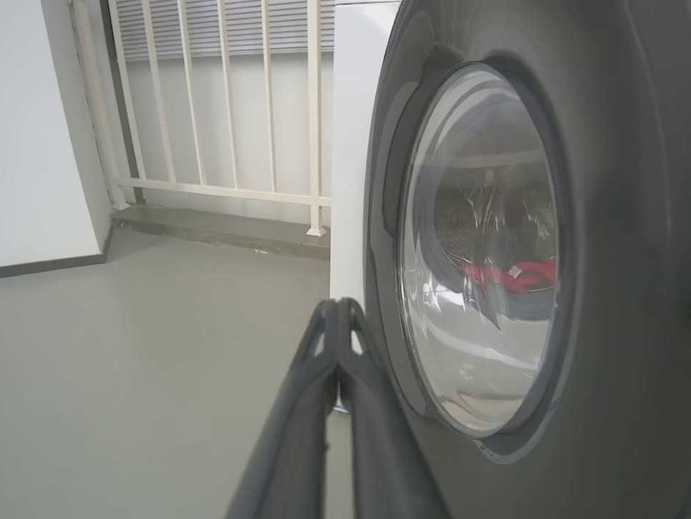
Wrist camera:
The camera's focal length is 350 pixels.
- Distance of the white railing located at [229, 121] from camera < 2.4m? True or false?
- True
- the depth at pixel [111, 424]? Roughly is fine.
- Around 0.7m
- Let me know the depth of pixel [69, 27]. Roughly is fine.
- Around 1.2m
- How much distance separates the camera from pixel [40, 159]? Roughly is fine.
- Around 1.2m
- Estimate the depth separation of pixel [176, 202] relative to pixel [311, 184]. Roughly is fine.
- Around 0.3m
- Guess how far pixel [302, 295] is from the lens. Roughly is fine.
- Around 1.1m
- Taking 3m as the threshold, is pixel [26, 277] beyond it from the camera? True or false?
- False
